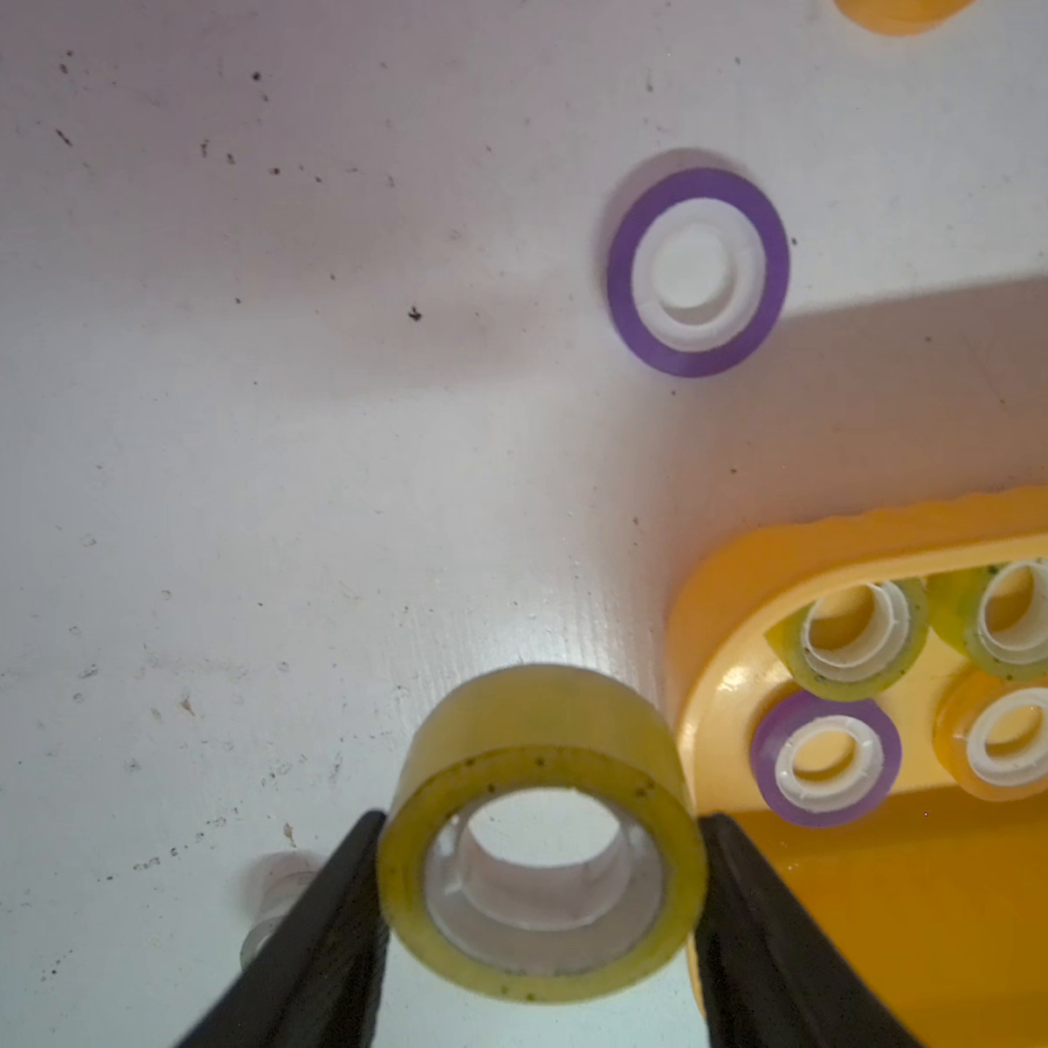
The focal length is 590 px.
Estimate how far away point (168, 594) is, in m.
0.204
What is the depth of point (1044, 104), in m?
0.168
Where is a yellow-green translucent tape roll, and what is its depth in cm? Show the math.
Location: (529, 933)
Edges: (541, 665), (541, 1001)
Size in pixels = 1001 - 665 = 336 px
Physical size ≈ 5.0 cm
Depth = focal length × physical size / size in pixels = 590 × 5.0 / 336 = 8.8 cm
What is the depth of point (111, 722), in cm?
21.7
